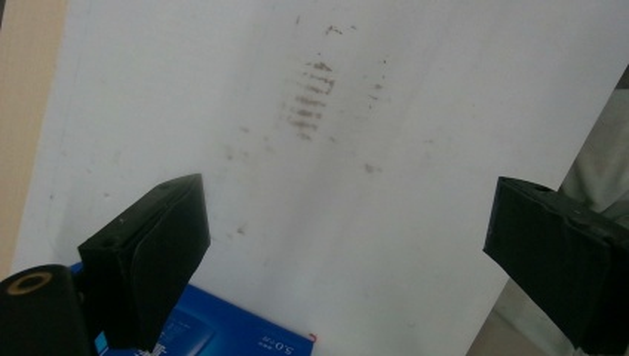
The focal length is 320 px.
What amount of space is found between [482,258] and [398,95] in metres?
0.17

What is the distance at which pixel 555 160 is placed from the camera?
0.28 metres

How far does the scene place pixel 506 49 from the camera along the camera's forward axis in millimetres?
275

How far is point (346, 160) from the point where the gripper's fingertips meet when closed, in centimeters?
19.6

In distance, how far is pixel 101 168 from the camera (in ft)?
1.13

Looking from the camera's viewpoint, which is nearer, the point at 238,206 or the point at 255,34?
the point at 255,34

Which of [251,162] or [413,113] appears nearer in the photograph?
[413,113]

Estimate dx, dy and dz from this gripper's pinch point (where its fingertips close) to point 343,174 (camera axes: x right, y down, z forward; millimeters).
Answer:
(18, -11, 196)

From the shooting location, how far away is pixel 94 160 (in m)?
0.34

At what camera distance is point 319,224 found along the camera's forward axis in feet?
1.05

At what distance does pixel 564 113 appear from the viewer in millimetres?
276

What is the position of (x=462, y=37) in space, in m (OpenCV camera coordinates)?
(0.128, -0.122, 0.278)

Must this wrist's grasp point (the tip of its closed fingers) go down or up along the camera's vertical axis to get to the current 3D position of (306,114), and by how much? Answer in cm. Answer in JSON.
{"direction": "up", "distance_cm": 6.7}

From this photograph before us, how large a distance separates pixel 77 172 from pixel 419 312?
0.39 meters

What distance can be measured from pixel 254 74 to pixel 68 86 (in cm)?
20.3

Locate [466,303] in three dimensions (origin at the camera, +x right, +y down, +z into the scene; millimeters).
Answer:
(148, 122, 312)

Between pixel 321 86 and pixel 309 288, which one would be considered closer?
pixel 321 86

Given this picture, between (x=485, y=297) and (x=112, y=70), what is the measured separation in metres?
0.43

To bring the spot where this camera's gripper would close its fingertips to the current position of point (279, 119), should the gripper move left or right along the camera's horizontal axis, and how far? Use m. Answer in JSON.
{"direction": "left", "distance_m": 0.043}

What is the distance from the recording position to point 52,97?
1.117 feet

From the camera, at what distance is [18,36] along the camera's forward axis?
0.34m

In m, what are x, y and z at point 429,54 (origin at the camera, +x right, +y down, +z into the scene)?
(0.101, -0.110, 0.284)

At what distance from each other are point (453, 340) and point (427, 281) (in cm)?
6.7

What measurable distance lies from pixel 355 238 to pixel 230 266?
134 millimetres

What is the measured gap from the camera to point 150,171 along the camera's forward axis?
0.34 metres
